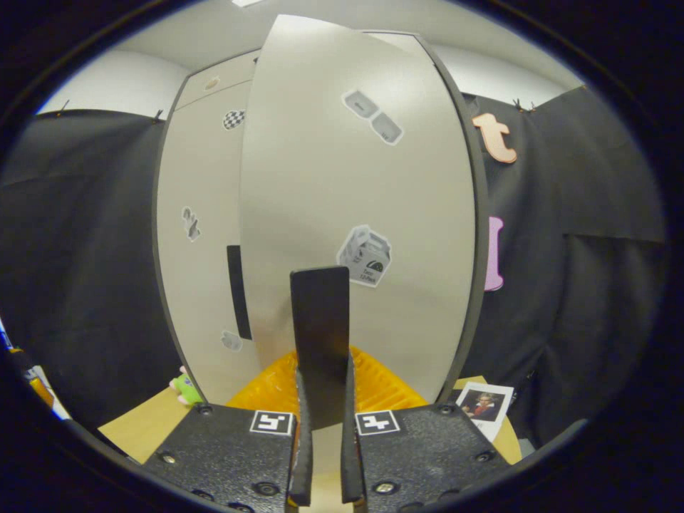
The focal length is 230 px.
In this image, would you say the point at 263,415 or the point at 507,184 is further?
the point at 507,184

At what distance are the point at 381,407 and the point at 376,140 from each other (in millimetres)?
153

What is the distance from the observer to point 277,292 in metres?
0.129

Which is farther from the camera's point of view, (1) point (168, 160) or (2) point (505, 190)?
(2) point (505, 190)

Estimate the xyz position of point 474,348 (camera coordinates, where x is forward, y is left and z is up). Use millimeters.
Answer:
(373, -276, -207)

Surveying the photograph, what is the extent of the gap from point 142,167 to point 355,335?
0.513 metres

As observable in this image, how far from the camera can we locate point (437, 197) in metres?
0.124

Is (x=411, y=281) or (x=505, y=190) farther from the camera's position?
(x=505, y=190)

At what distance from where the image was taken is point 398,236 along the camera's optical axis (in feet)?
0.422

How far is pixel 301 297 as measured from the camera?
10.4cm

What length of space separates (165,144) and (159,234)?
9.6cm

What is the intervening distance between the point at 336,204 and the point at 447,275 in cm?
8.4

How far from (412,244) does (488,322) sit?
0.368m

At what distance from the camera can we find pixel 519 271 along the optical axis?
0.333 m

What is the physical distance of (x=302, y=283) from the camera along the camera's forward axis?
104mm

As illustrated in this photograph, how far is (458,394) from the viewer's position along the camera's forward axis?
0.250 meters

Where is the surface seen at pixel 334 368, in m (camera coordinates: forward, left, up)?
(0.111, 0.003, -0.070)

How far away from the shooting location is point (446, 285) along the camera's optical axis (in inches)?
5.30

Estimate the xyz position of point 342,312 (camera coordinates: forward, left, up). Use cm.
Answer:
(11.3, 0.0, -3.2)

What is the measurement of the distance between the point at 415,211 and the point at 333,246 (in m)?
0.053

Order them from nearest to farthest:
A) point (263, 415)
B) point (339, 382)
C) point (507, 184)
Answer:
point (263, 415), point (339, 382), point (507, 184)

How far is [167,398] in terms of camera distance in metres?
0.261

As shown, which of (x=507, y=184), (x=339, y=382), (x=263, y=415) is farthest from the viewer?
(x=507, y=184)
